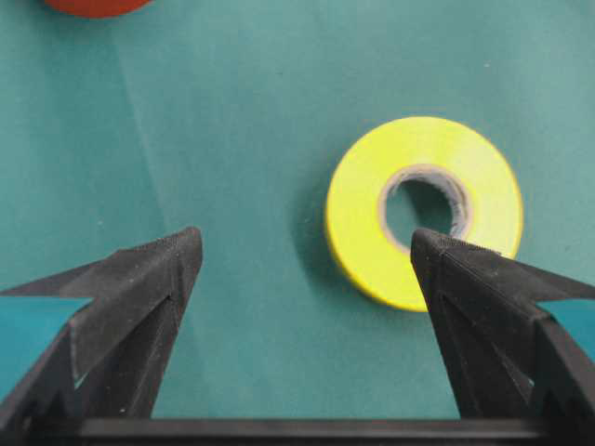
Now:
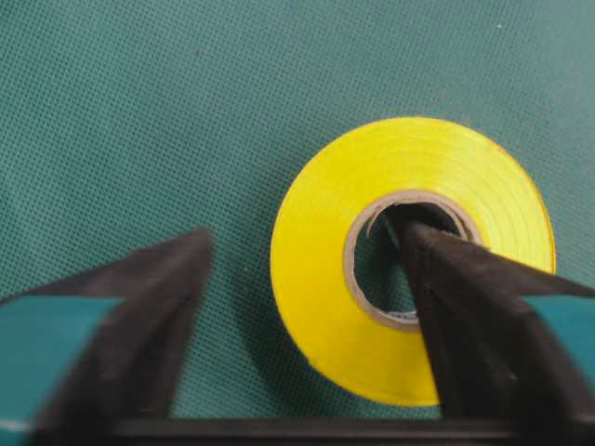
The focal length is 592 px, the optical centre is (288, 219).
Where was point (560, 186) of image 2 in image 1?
[523, 178]
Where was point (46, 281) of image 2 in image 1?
[160, 228]
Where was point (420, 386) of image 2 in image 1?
hidden
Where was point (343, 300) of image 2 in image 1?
[373, 238]
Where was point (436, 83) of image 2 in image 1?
[437, 105]
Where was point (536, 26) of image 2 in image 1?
[506, 70]
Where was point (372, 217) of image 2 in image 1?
[393, 186]
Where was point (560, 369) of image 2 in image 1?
on the gripper
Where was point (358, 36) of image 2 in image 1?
[383, 72]
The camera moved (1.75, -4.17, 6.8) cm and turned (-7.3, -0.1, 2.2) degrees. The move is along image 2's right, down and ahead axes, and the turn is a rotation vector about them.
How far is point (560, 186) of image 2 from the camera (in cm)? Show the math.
Match in image 1: (523, 178)
Lens distortion: small
With the camera's turn undone = (523, 178) rotated by (7.3, 0.1, -2.2) degrees = (525, 92)
Disparity in y = 92 - 186 = -94 px
Pixels from centre = 92 - 219 = -127 px
Depth = (focal length × move down - pixels from centre × move ahead) / disparity = (592 × (-4.17) - (-127) × 6.8) / (-94) = (-2468.64 - (-863.6)) / (-94) = -1605.04 / (-94) = 17.1 cm
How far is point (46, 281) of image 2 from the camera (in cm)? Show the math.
Match in image 1: (160, 228)
Lens distortion: small
With the camera's turn undone = (160, 228) rotated by (7.3, 0.1, -2.2) degrees = (159, 157)
Disparity in y = 157 - 281 = -124 px
Pixels from centre = 157 - 219 = -62 px
Depth = (focal length × move down - pixels from centre × move ahead) / disparity = (592 × (-4.17) - (-62) × 6.8) / (-124) = (-2468.64 - (-421.6)) / (-124) = -2047.04 / (-124) = 16.5 cm
